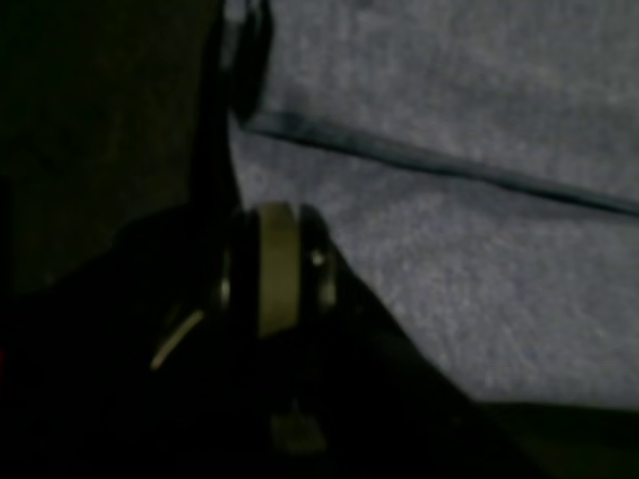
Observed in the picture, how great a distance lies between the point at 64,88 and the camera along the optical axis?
0.400ft

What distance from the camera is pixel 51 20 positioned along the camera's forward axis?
12.3 centimetres

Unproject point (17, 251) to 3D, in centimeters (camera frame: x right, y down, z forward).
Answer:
(-7.4, 0.3, 11.1)

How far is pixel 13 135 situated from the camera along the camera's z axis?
115 millimetres

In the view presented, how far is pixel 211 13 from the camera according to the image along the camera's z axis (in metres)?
0.14

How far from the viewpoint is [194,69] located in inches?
5.36

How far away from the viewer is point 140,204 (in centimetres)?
12.5

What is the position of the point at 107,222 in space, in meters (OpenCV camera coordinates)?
(-0.055, -0.004, 0.121)

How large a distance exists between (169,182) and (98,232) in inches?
0.91

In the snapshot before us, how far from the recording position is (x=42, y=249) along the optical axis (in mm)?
114

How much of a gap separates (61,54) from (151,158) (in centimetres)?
3.5

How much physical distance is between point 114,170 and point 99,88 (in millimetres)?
22

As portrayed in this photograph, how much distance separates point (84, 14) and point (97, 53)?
11 mm

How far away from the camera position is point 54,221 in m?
0.12

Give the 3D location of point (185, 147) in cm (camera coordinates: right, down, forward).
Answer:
(-3.7, -2.5, 13.2)

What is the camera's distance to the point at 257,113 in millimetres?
136
